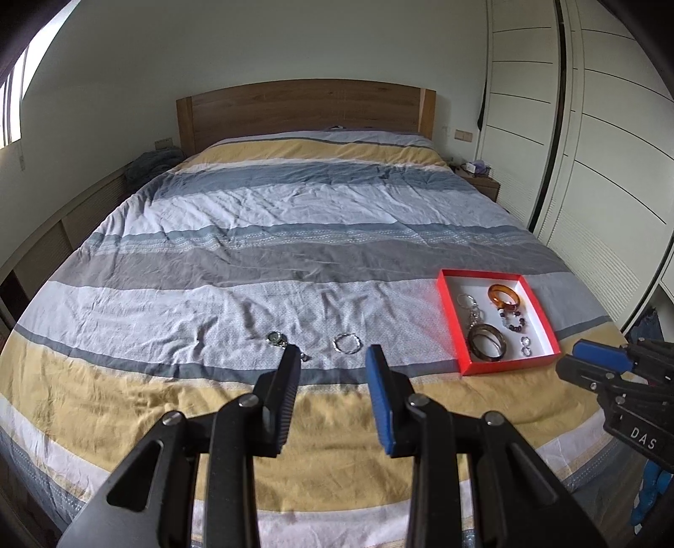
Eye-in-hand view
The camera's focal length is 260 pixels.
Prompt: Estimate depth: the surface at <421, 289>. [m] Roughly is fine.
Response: 0.47 m.

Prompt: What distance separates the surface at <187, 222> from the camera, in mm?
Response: 689 mm.

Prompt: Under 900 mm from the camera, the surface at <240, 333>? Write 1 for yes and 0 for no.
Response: 1

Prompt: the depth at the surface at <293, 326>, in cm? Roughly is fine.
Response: 40 cm.

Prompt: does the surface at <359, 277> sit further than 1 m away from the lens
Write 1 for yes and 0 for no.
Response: 0

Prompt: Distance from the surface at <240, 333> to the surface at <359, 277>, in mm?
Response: 243 mm.

